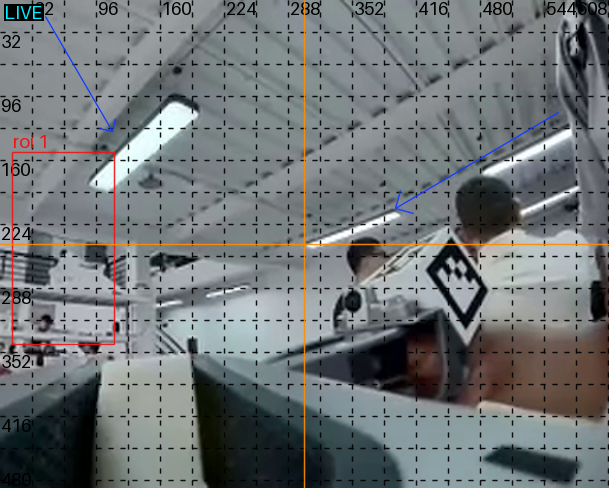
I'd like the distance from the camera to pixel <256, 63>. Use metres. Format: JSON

{"answer_m": 2.05}

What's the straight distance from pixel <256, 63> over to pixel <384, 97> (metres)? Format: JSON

{"answer_m": 1.18}

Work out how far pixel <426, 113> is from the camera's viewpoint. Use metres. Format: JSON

{"answer_m": 2.93}

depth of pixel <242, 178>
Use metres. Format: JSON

{"answer_m": 3.59}

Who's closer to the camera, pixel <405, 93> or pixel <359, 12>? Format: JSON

{"answer": "pixel <359, 12>"}

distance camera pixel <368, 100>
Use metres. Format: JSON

{"answer_m": 2.77}

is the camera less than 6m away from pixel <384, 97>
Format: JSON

{"answer": true}

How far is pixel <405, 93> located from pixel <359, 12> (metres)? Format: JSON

{"answer_m": 1.02}

